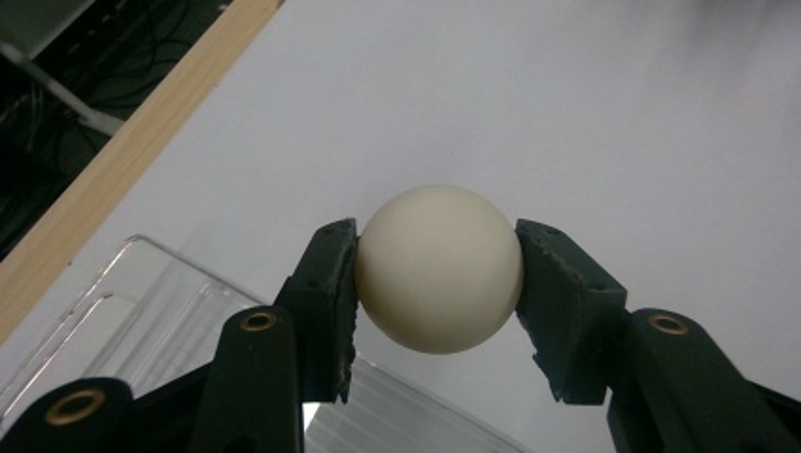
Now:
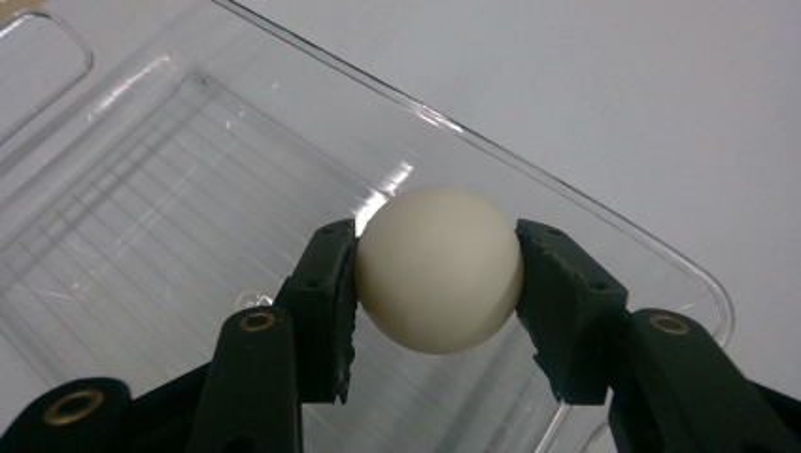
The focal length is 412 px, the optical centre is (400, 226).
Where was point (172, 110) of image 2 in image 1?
[203, 311]
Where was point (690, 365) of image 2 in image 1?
on the gripper
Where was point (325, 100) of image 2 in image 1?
hidden
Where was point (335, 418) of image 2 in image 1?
out of view
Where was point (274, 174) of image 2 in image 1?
hidden
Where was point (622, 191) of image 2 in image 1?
hidden
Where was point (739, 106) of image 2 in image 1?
[642, 244]
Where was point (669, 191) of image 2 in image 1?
hidden
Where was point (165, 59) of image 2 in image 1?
[192, 265]
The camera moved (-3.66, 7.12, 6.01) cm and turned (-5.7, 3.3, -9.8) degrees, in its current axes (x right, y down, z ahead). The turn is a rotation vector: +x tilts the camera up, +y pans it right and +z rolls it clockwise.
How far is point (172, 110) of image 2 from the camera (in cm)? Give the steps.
Same point in image 1: (203, 311)
Lens distortion: small
With the camera's turn undone = (203, 311) rotated by (5.7, -3.3, 9.8) degrees = (167, 234)
Disparity in y = 234 - 110 = 124 px
Pixels from centre = 234 - 226 = 8 px
Depth = (focal length * move down - pixels from centre * move ahead) / disparity = (412 * 7.12 - 8 * 6.01) / 124 = (2933.44 - 48.08) / 124 = 2885.36 / 124 = 23.3 cm
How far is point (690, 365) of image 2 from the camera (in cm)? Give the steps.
Same point in image 1: it moves with the camera, so can't triangulate
Depth ≈ 5.8 cm
